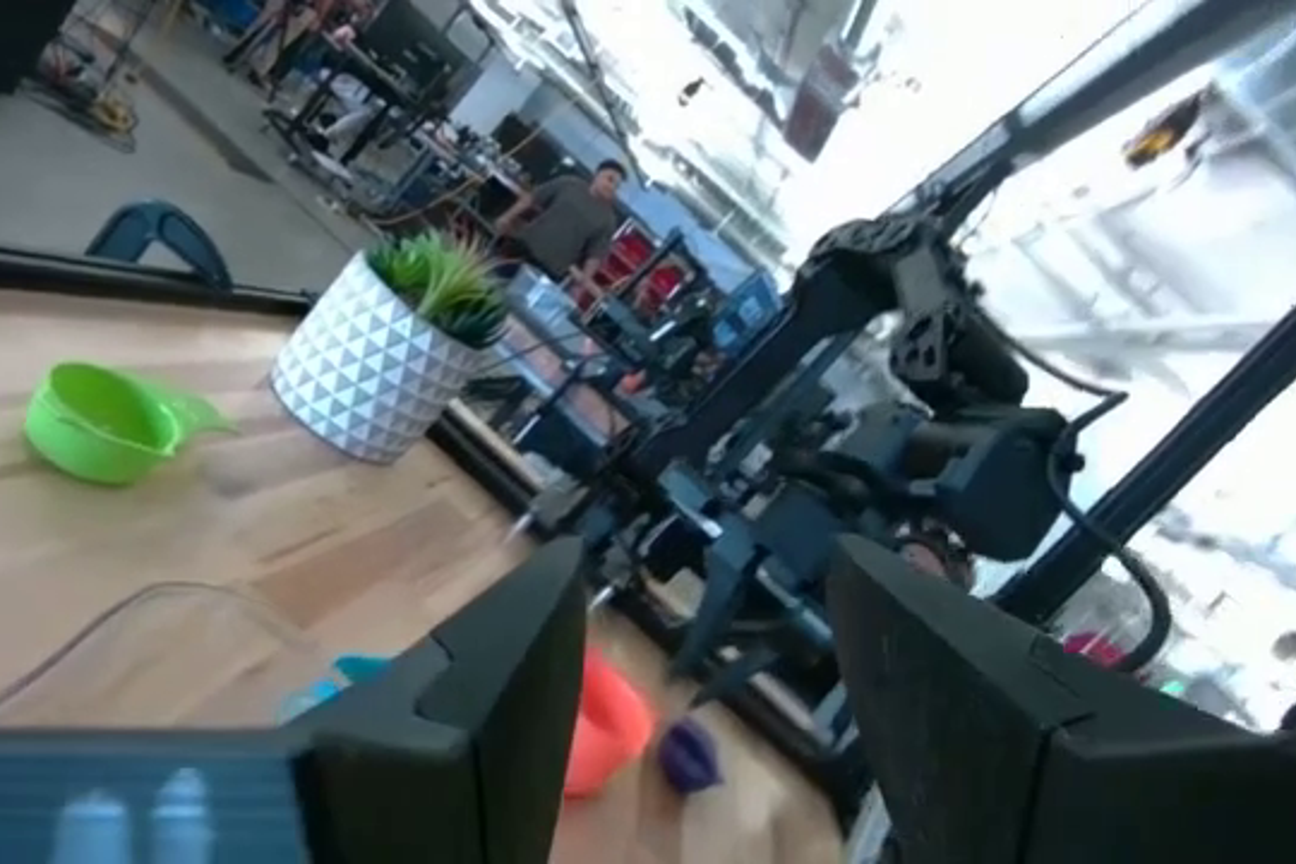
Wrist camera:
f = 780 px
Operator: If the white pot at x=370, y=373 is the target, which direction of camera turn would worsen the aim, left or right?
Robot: right
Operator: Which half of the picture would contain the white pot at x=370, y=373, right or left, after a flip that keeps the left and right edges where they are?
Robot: left
